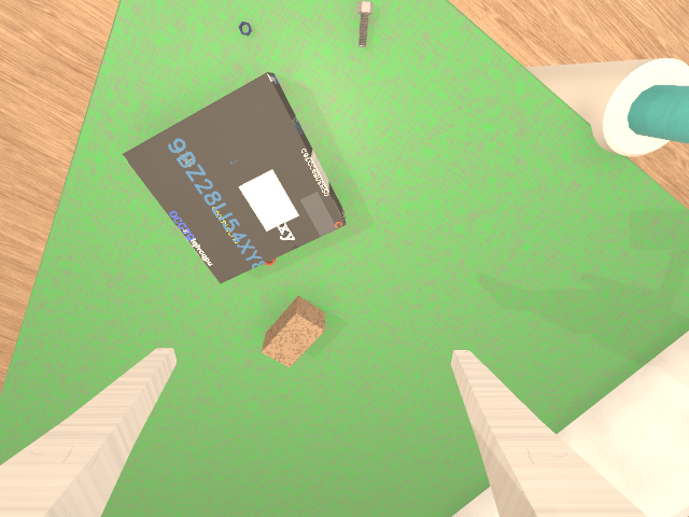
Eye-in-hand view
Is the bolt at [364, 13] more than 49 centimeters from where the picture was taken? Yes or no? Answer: no
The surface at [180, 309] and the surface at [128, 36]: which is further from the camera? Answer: Seen from the camera, of the surface at [180, 309] and the surface at [128, 36] the further one is the surface at [180, 309].
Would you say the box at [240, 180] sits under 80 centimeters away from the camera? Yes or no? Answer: yes
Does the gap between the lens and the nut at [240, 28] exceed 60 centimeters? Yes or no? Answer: no
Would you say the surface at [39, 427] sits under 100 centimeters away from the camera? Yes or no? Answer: yes
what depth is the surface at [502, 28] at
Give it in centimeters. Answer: Looking through the camera, the surface at [502, 28] is about 87.8 centimeters away.
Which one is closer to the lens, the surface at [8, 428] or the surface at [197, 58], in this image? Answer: Checking the surface at [8, 428] against the surface at [197, 58], the one with less depth is the surface at [197, 58].
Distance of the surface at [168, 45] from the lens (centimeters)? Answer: Along the camera's viewing axis, the surface at [168, 45] is 32.1 centimeters out.
